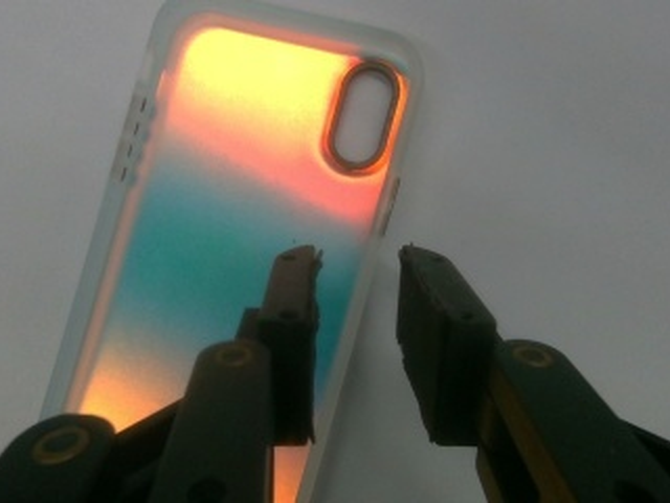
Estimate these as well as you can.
Q: the spot at [453, 348] vs the spot at [160, 219], which is further away
A: the spot at [160, 219]
Q: distance from camera to the spot at [551, 103]? Roughly is fine.
A: approximately 133 millimetres
Q: Depth to the spot at [189, 112], please. Roughly is fine.
A: approximately 134 millimetres
Q: Is the spot at [84, 416] further back in the scene than the spot at [660, 147]? True or false?
A: false
Q: I'd like the distance from the camera to the spot at [15, 275]. Roughly is fine.
A: approximately 135 millimetres
